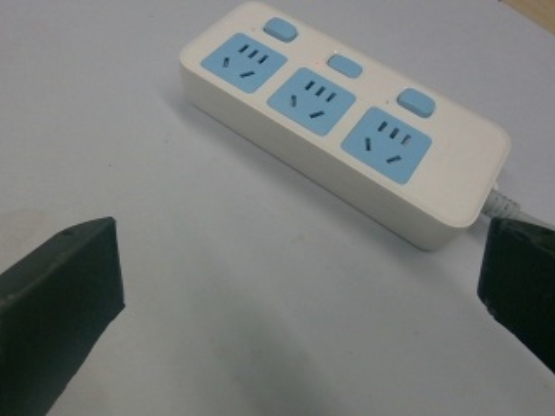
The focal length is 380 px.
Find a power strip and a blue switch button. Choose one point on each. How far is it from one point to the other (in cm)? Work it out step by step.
Power strip: pixel (370, 134), depth ≈ 17.8 cm
Blue switch button: pixel (413, 99), depth ≈ 18.8 cm
Difference across the image ≈ 3.1 cm
Depth difference = 18.8 - 17.8 = 1.0 cm
Distance = sqrt(difference across the image^2 + depth difference^2) = sqrt(3.1^2 + 1.0^2) = 3.3 cm
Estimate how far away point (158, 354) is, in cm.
15.3
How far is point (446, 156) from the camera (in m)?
0.176
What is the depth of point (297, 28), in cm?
21.1
